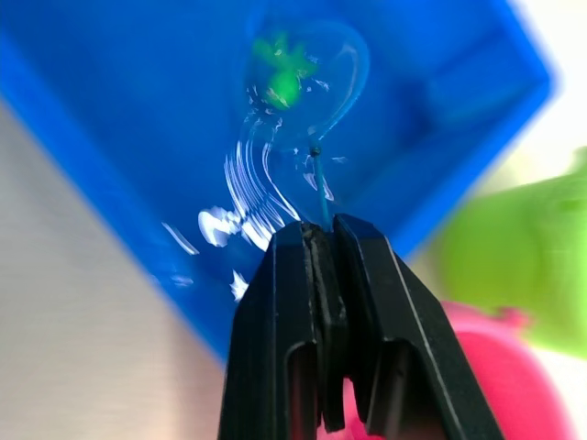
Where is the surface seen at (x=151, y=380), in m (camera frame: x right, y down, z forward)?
(-0.066, 0.076, 0.165)

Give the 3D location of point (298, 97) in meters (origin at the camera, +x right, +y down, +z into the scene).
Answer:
(0.002, -0.060, 0.181)

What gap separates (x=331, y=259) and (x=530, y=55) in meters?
0.192

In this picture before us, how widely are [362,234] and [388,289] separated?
1.5cm

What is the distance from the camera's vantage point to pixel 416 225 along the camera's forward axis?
0.499 feet

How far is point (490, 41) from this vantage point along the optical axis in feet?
0.633

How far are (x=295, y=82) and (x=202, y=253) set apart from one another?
9.6 cm

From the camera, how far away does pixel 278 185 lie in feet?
0.594

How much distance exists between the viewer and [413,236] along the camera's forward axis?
0.151 m

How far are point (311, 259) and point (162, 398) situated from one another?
137 mm

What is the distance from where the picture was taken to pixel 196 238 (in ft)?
0.540

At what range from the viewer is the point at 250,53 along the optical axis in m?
0.175

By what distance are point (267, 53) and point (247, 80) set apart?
0.017 m

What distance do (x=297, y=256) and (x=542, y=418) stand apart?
160 mm

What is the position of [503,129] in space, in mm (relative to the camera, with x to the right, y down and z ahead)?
(107, -45, 182)

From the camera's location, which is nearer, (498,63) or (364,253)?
(364,253)

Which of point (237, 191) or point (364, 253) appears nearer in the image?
point (364, 253)

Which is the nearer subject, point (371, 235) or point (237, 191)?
point (371, 235)

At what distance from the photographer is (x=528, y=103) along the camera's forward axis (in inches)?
7.47

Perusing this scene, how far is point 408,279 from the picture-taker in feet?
0.214

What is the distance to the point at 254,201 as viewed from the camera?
176mm
